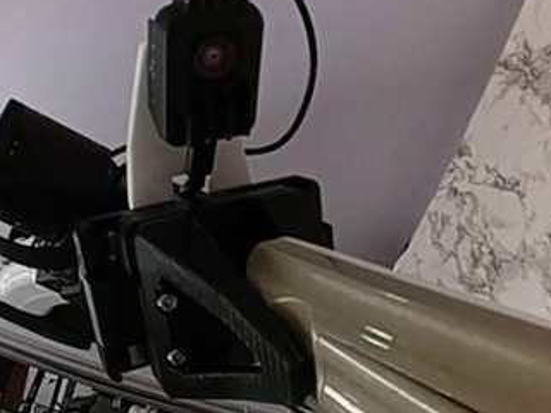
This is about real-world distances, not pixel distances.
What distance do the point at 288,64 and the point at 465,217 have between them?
29.3cm

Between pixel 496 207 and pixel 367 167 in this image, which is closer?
pixel 496 207

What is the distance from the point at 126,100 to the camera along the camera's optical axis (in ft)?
2.440

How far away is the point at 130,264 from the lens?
8.00 inches

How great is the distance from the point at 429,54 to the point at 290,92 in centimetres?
19.3

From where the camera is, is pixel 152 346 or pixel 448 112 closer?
pixel 152 346

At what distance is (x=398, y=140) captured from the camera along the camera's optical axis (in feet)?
2.587

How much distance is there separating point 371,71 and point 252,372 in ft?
2.098

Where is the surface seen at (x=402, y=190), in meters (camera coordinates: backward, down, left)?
(-0.813, -0.022, -0.176)

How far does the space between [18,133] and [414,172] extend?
63.4 cm

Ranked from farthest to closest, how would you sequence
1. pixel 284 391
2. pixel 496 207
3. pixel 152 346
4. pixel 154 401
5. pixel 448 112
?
1. pixel 154 401
2. pixel 448 112
3. pixel 496 207
4. pixel 152 346
5. pixel 284 391

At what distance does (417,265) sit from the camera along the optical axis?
0.726m

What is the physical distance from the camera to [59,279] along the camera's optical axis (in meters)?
0.356

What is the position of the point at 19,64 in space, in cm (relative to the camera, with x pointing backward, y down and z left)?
(-71.2, -18.3, 33.4)

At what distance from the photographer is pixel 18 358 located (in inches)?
33.46

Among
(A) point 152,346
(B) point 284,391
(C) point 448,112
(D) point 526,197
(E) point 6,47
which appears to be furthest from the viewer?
(C) point 448,112

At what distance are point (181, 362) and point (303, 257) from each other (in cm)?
6.8

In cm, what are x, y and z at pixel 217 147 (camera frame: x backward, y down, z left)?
(-22.9, -2.3, 2.2)

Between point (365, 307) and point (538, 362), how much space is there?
48 mm

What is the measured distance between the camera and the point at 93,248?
0.696 ft

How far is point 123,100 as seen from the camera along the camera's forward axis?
2.438 feet

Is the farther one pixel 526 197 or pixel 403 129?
pixel 403 129

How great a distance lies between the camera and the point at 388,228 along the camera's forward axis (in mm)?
830
